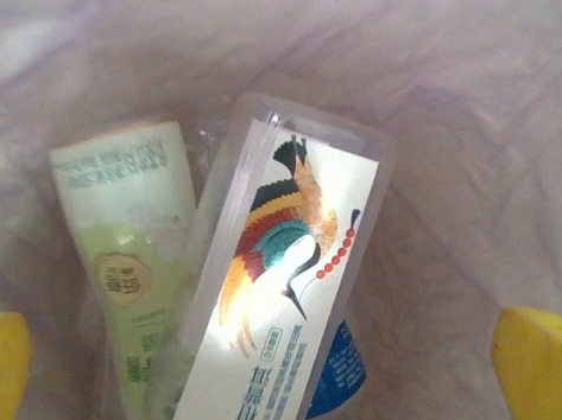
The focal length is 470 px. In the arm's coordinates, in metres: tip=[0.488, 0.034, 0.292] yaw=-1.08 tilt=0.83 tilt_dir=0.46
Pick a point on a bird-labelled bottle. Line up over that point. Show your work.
Bird-labelled bottle: pixel (300, 173)
Where the gripper would land: (251, 342)
Gap right in the picture: about 0.015 m
Gap up in the picture: about 0.052 m
Picture right, in the arm's axes = (cos(yaw), sin(yaw)) = (cos(-1.08), sin(-1.08)) = (0.471, -0.882)
Picture up, in the arm's axes = (-sin(yaw), cos(yaw)) = (0.882, 0.471)
Move = gap right * picture right + gap up * picture up = 0.015 * (0.471, -0.882) + 0.052 * (0.882, 0.471) = (0.053, 0.011) m
Target = tip + move = (0.488, 0.034) + (0.053, 0.011) = (0.541, 0.045) m
Distance to move = sqrt(0.053^2 + 0.011^2) = 0.054 m
Lined up before the move (within 0.02 m)? 0.054 >= 0.02, so no
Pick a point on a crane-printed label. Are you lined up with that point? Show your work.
Crane-printed label: pixel (244, 392)
Where the gripper would land: (251, 342)
Gap right in the picture: about -0.003 m
Gap up in the picture: about -0.016 m
Picture right, in the arm's axes = (cos(yaw), sin(yaw)) = (cos(-1.08), sin(-1.08)) = (0.471, -0.882)
Picture up, in the arm's axes = (-sin(yaw), cos(yaw)) = (0.882, 0.471)
Move = gap right * picture right + gap up * picture up = -0.003 * (0.471, -0.882) + (-0.016) * (0.882, 0.471) = (-0.016, -0.005) m
Target = tip + move = (0.488, 0.034) + (-0.016, -0.005) = (0.472, 0.029) m
Distance to move = sqrt((-0.016)^2 + (-0.005)^2) = 0.017 m
Lined up (within 0.02 m)? 0.017 < 0.02, so yes
